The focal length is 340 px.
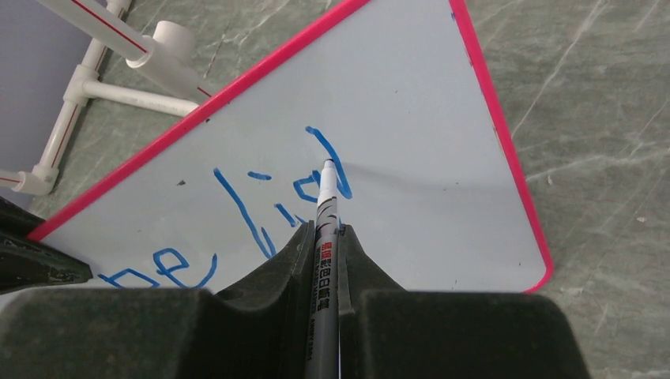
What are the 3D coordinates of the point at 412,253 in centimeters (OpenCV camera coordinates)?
(5.0, 4.7, 24.3)

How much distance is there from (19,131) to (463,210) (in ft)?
2.423

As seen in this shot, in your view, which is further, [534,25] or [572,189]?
[534,25]

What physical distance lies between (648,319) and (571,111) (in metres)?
0.194

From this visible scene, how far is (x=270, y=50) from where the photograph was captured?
19.25 inches

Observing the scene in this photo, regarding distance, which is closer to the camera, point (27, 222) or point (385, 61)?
point (385, 61)

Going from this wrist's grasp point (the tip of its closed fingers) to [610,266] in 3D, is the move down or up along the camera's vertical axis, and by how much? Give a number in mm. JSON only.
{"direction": "down", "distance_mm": 50}

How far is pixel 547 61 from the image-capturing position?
0.355m

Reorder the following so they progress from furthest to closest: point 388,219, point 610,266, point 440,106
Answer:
point 610,266, point 388,219, point 440,106

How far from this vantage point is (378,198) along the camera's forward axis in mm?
210

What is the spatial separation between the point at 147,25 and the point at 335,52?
1.990ft

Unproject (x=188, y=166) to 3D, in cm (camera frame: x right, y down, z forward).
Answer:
(-7.9, -1.1, 17.7)

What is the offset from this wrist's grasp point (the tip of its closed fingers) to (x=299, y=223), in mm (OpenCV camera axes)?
(-20, 3, 61)

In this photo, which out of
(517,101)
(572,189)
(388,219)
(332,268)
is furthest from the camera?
(517,101)

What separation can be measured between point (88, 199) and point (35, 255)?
0.144 feet

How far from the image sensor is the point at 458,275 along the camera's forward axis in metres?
0.266

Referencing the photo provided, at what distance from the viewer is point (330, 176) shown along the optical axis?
6.79 inches

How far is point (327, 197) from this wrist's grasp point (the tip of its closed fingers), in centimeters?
1.5

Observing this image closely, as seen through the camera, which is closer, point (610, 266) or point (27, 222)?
point (27, 222)

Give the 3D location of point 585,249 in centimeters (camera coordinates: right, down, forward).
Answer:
(22.0, 5.5, 30.7)

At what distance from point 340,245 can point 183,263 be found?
0.145 meters

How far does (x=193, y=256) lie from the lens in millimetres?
212

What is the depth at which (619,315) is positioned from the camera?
11.33 inches

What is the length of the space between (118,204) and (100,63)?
58.0cm

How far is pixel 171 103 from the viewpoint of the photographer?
49.8cm

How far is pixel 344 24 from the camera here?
14.9 cm

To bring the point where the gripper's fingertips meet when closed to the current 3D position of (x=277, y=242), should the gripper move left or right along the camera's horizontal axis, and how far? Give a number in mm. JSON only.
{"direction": "left", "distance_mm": 34}
